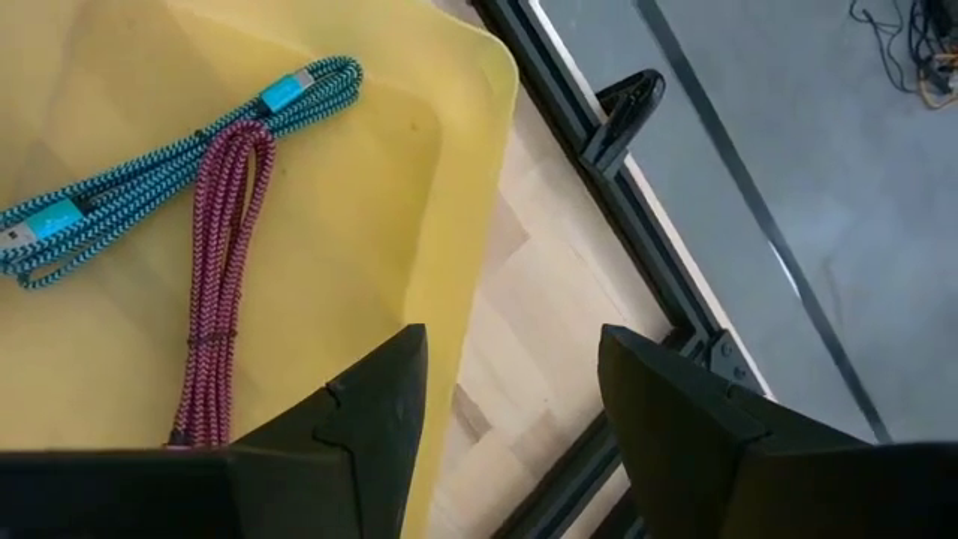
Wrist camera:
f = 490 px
Q: lateral offset of the bin located at (x=127, y=69) from the gripper fingers? Give it in cm.
A: Left: 16.3 cm
Q: How much does the wrist need to advance for the fingertips to be even with the bin located at (x=127, y=69)? Give it in cm.
A: 13.3 cm
Q: In the picture from the camera on the wrist, what's the up/down difference between the bin located at (x=127, y=69) and the gripper's direction line? Give it in cm.
A: Up: 6.3 cm
